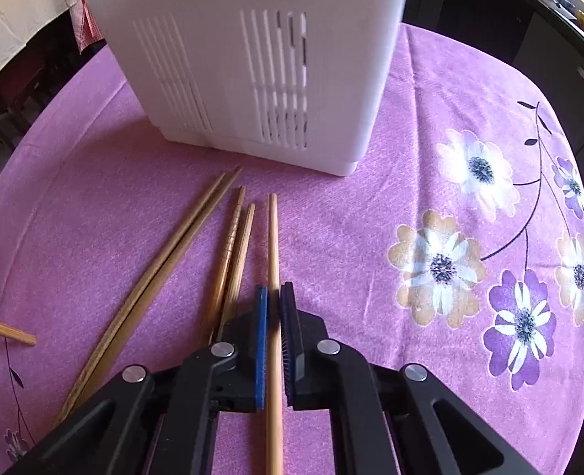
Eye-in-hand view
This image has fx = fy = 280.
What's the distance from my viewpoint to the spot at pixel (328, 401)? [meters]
It's roughly 0.071 m from the lens.

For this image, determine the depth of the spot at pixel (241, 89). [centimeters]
Roughly 11.2 cm from the viewpoint.

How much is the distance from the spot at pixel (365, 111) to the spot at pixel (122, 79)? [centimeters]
Estimated: 25.2 cm.

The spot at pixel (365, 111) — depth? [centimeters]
About 10.8 cm.

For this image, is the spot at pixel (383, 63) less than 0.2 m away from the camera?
Yes

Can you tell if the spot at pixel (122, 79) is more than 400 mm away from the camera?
No

